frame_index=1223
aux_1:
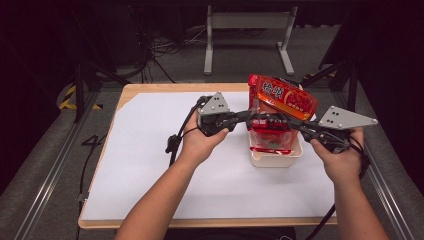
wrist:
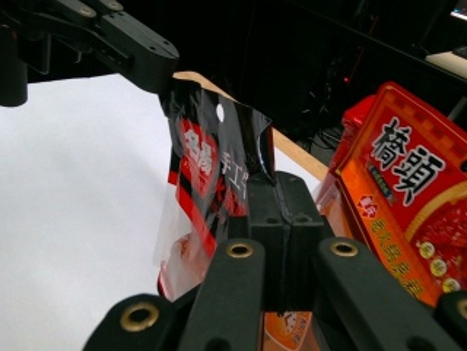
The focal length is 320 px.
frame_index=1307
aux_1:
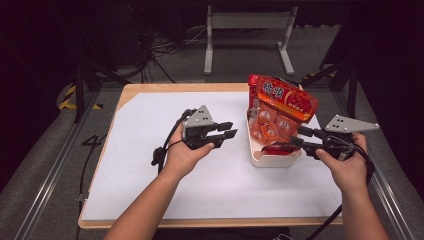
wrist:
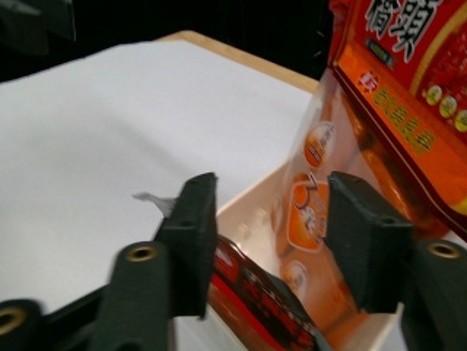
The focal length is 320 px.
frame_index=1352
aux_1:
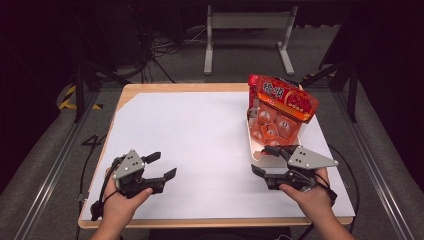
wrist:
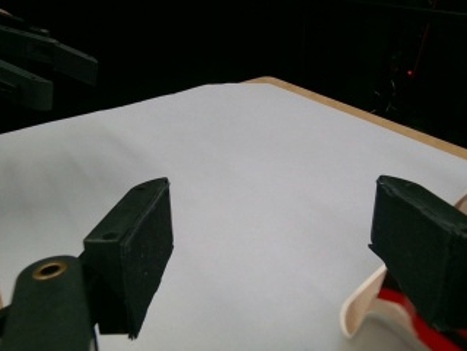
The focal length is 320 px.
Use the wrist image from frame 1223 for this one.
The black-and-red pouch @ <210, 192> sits 6 inches from the camera.
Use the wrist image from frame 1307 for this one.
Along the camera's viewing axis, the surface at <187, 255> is 3 inches out.
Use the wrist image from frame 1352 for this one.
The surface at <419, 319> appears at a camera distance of 5 inches.
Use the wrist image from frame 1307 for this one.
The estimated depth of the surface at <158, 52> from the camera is 24 inches.
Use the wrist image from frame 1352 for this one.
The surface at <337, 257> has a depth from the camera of 11 inches.
